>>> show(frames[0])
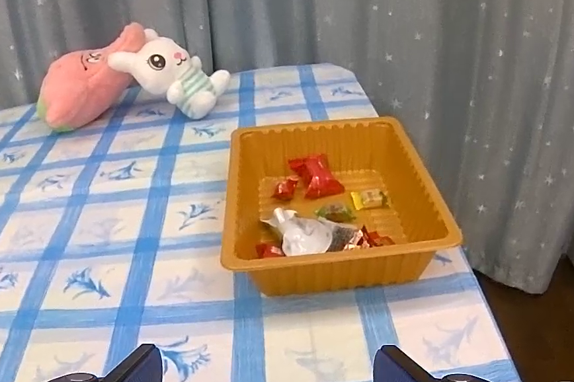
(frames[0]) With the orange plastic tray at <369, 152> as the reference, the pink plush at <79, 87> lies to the left in the picture.
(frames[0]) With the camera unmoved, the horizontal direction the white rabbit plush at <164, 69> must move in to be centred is right.
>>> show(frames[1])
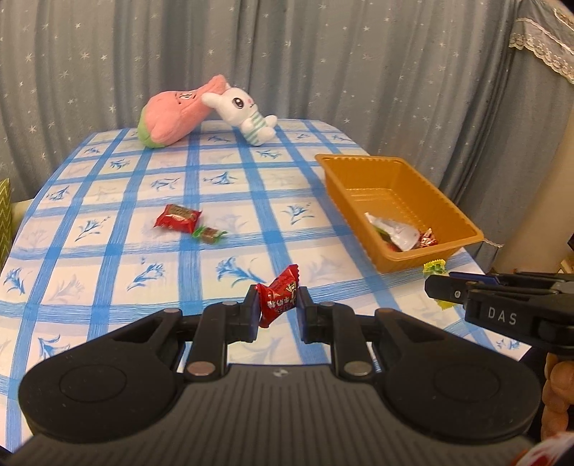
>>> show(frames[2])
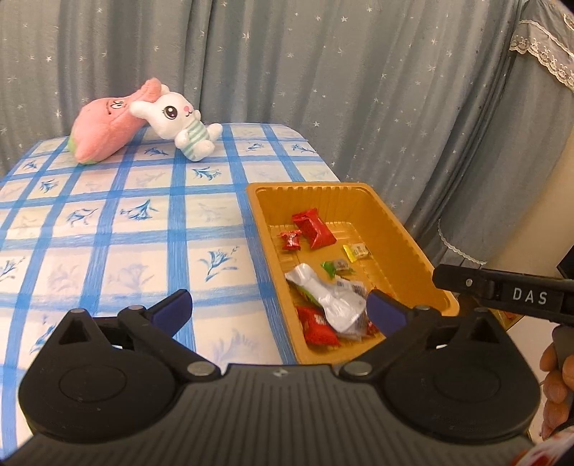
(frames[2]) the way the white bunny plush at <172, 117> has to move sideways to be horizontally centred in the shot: right.
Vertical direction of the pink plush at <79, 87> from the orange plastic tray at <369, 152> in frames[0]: up
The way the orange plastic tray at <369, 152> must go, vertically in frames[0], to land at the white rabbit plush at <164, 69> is up.
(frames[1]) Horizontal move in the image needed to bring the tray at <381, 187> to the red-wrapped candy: left.
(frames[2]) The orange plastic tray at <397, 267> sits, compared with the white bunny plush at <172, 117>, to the right in the photo.
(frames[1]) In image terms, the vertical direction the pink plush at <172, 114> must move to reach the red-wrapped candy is down.
